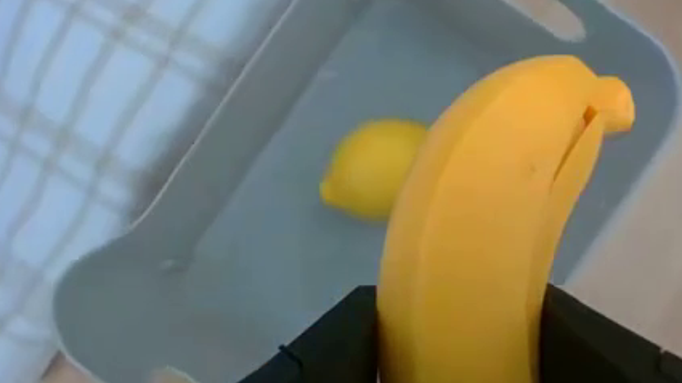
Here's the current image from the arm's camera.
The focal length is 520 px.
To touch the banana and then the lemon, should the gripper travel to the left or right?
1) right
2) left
2) left

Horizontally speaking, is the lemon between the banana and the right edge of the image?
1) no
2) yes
1) no

